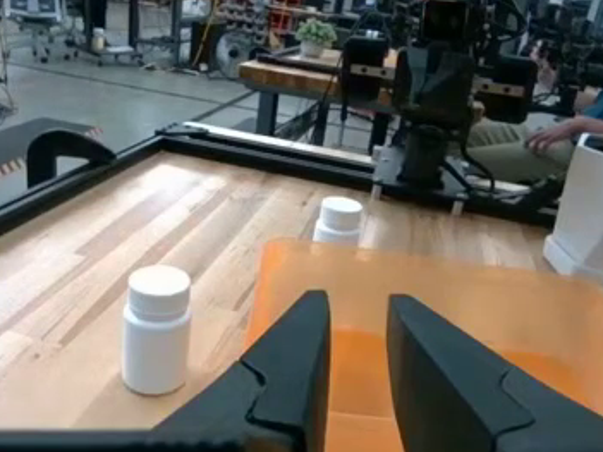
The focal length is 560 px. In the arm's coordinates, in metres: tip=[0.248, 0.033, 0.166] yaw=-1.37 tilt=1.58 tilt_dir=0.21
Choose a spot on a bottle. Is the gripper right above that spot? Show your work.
Bottle: at (158, 293)
Where the gripper would land: below the picture
Error right in the picture ~ -0.086 m
Error up in the picture ~ 0.185 m
Picture right, in the arm's axes = (cos(yaw), sin(yaw)) = (cos(-1.37), sin(-1.37)) = (0.199, -0.980)
Picture up, in the arm's axes = (-sin(yaw), cos(yaw)) = (0.980, 0.199)
Move = error right * picture right + error up * picture up = -0.086 * (0.199, -0.980) + 0.185 * (0.980, 0.199) = (0.164, 0.121) m
Goal = tip + move = (0.248, 0.033) + (0.164, 0.121) = (0.412, 0.154) m
Distance to move = sqrt(0.164**2 + 0.121**2) = 0.204 m
Lined up (within 0.02 m)? 0.204 >= 0.02, so no
